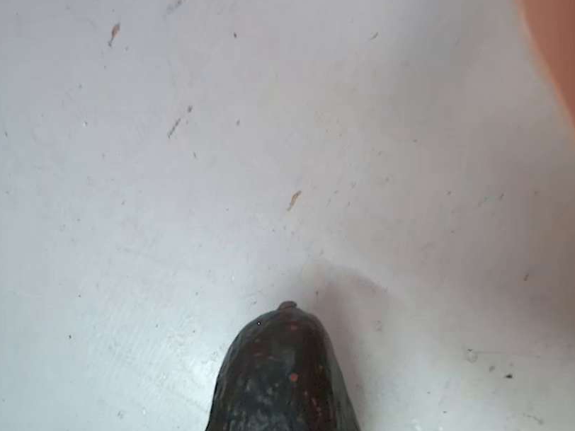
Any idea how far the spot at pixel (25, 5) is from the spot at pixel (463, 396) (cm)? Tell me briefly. Around 28.4 cm.
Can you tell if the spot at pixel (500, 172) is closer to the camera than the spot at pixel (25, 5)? Yes.
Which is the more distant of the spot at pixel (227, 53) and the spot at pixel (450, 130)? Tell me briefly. The spot at pixel (227, 53), it's more distant.
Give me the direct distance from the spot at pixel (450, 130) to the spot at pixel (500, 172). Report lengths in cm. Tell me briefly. 2.5 cm
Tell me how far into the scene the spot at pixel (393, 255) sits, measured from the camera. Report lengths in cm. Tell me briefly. That's 19.8 cm.
